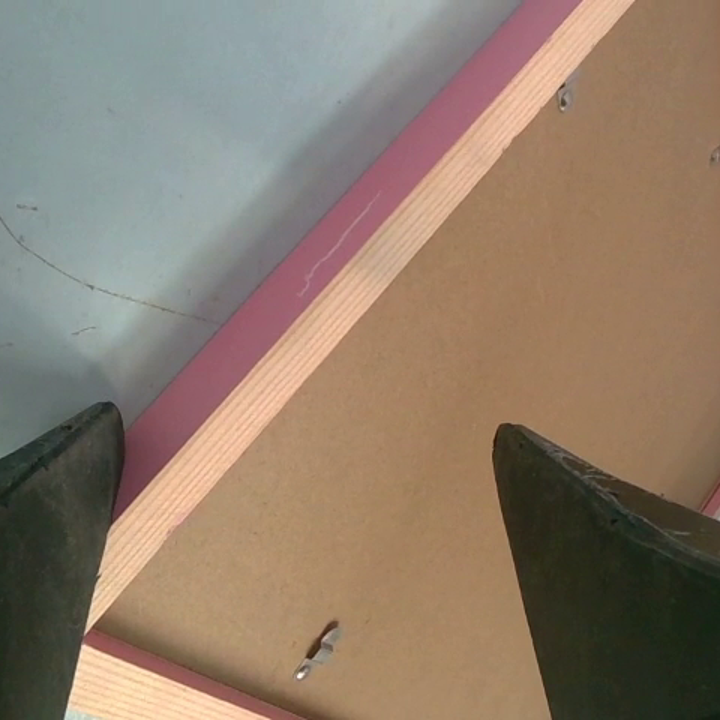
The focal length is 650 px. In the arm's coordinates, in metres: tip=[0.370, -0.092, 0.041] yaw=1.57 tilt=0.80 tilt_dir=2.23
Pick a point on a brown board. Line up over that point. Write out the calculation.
Brown board: pixel (551, 321)
Spot straight below the gripper: (269, 412)
Error right in the image ~ 0.139 m
Error up in the image ~ -0.012 m, ignoring height (the point only appears above the landing spot because of the viewpoint)
Image right, in the arm's axes = (cos(yaw), sin(yaw)) = (cos(1.57), sin(1.57)) = (0.001, 1.000)
Image up, in the arm's axes = (-sin(yaw), cos(yaw)) = (-1.000, 0.001)
Move = error right * image right + error up * image up = 0.139 * (0.001, 1.000) + (-0.012) * (-1.000, 0.001) = (0.012, 0.139) m
New position = tip + move = (0.370, -0.092) + (0.012, 0.139) = (0.382, 0.047) m
Length of the move = sqrt(0.012**2 + 0.139**2) = 0.140 m
Lined up already (within 0.02 m)? 0.140 >= 0.02, so no
